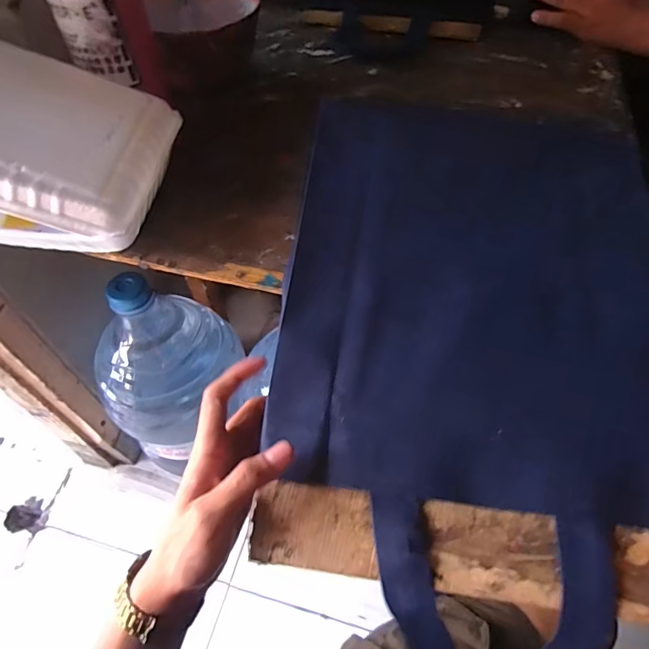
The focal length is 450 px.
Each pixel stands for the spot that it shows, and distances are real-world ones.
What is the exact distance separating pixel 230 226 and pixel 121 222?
10.4cm

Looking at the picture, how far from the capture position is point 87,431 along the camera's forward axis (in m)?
0.809

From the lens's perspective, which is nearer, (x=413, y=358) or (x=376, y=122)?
(x=413, y=358)

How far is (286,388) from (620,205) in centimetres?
30.4

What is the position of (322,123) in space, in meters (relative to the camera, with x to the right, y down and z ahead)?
(-0.001, -0.191, 0.426)

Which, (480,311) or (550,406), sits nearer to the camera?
(550,406)

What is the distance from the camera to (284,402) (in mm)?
315

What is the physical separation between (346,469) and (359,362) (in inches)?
3.01

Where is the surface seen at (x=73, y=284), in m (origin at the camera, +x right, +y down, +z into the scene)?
(-0.363, -0.057, 0.649)

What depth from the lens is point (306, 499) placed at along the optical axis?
0.937ft

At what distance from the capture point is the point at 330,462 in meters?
0.294

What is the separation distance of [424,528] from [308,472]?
80 mm

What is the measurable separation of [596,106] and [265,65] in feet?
1.432

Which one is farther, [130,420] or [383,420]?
[130,420]

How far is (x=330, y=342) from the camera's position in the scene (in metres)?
0.335

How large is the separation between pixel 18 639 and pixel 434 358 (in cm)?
96.8

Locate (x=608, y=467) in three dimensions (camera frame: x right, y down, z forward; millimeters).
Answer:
(177, 89, 276)

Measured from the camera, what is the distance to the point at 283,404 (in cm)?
31.5

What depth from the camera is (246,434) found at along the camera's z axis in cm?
32.3

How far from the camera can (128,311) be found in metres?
0.621

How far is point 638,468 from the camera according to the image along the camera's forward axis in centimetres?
27.5

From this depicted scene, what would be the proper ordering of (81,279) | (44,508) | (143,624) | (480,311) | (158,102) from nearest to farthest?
(143,624) < (480,311) < (158,102) < (81,279) < (44,508)

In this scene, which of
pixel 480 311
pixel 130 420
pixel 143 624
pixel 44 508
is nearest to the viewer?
pixel 143 624
